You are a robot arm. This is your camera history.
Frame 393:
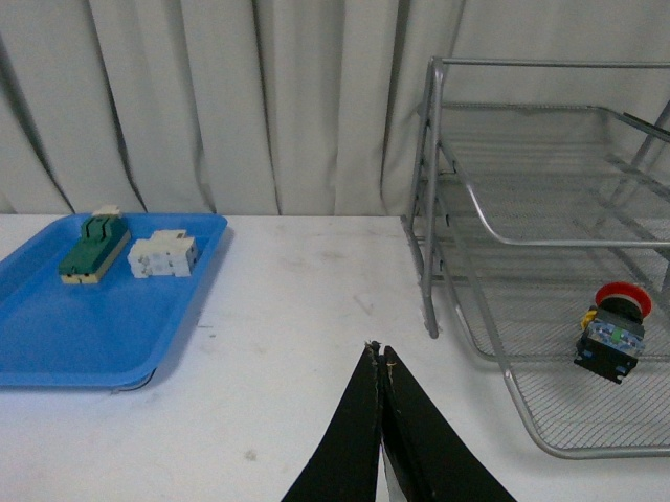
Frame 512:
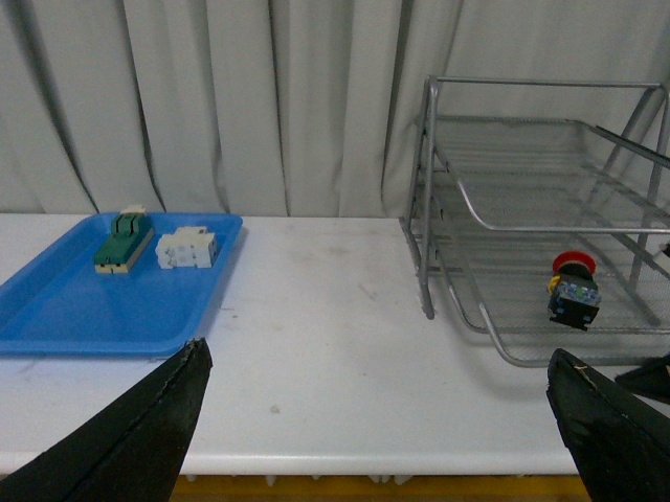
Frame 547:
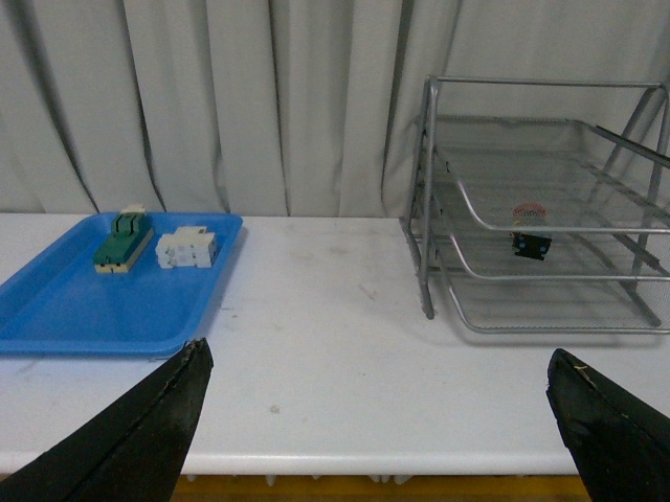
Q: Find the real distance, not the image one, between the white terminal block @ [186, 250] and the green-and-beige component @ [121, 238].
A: 11.8 centimeters
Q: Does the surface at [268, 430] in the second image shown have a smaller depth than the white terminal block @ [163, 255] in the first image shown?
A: yes
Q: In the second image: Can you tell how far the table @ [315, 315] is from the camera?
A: 53.0 centimeters
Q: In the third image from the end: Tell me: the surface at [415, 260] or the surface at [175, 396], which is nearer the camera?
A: the surface at [175, 396]
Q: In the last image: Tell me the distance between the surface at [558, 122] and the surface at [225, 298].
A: 57.6 centimeters
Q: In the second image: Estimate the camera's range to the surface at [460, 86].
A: 62.5 centimeters
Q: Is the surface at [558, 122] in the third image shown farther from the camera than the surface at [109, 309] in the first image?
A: yes
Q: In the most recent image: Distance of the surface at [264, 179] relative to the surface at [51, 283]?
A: 35.6 centimeters
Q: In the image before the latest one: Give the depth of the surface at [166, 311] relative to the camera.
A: 53.8 centimeters
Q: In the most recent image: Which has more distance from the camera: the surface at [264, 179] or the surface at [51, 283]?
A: the surface at [264, 179]
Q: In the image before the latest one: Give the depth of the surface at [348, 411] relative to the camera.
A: 40.2 centimeters
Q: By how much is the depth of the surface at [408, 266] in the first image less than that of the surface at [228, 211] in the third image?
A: 19.8 centimeters
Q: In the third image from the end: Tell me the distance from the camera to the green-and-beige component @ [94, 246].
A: 57.3 centimeters
